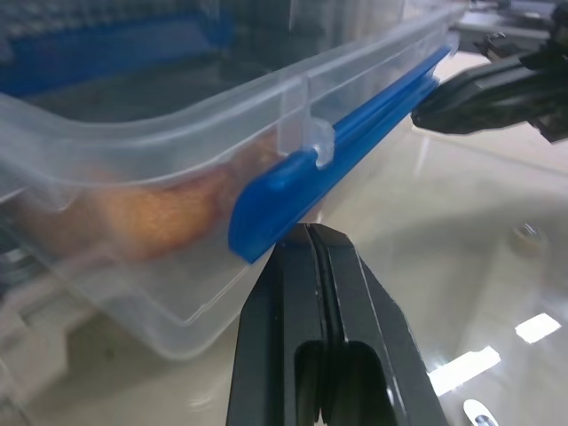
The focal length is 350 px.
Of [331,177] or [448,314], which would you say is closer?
[331,177]

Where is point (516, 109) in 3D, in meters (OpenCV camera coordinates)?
(0.105, -0.048, 0.157)

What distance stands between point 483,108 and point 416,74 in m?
0.04

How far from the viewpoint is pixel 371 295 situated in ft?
0.21

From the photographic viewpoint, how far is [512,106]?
155 mm

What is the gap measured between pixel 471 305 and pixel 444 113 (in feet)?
0.30

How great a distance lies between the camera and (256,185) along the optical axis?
8.4 centimetres

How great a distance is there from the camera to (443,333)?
15.3 centimetres

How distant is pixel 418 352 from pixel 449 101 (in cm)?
13.7

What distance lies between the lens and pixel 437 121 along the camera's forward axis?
169 mm

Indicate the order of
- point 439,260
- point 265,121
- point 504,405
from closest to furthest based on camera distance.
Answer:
1. point 265,121
2. point 504,405
3. point 439,260

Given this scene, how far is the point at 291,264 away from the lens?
0.07 metres

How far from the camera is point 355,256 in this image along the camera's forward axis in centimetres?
7.4

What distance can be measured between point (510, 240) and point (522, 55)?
0.10 meters

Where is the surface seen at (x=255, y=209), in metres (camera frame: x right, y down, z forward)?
(-0.007, -0.001, 0.083)

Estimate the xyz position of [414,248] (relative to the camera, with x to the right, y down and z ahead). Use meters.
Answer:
(0.073, 0.019, 0.195)

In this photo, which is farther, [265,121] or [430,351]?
[430,351]

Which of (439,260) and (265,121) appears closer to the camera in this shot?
(265,121)

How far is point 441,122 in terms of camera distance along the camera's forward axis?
0.17 metres

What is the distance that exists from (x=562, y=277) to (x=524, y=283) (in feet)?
0.07

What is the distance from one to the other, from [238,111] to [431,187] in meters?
0.20

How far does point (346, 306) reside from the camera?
0.06m

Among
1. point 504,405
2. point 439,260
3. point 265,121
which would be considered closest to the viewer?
point 265,121
